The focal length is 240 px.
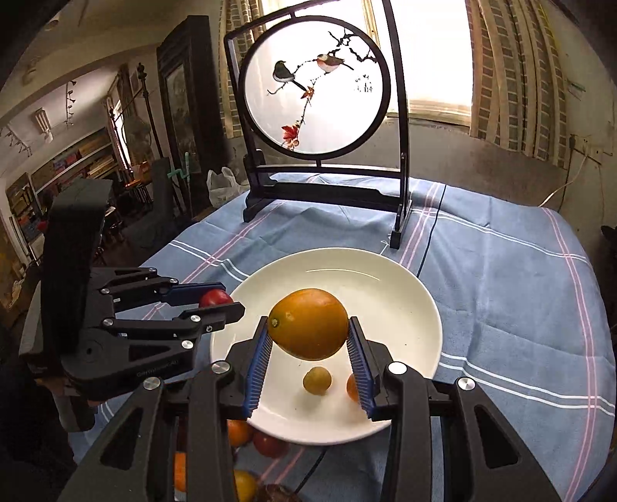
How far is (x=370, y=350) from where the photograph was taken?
0.088 meters

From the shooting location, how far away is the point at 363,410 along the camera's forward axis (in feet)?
0.615

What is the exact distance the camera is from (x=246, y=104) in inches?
15.85

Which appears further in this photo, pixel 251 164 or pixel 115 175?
pixel 115 175

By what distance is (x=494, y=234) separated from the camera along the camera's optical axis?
1.185ft

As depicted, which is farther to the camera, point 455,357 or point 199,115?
point 199,115

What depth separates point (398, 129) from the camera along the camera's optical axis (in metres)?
0.893

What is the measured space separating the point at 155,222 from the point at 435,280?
2026 millimetres

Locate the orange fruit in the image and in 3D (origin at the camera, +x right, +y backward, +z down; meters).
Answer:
(307, 323), at (-0.001, -0.103, 0.027)

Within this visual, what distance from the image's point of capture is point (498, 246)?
333 millimetres

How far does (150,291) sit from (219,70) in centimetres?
127.6

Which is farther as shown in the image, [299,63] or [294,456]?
[299,63]

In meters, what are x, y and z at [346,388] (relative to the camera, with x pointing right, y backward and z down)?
(0.034, -0.197, 0.116)

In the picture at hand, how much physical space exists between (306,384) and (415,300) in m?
0.156

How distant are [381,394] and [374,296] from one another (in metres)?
0.239

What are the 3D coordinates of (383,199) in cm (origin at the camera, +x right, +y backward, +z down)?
(13.8, -41.9, -11.9)

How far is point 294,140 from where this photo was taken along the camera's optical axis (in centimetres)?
42.8

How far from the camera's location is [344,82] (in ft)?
1.038
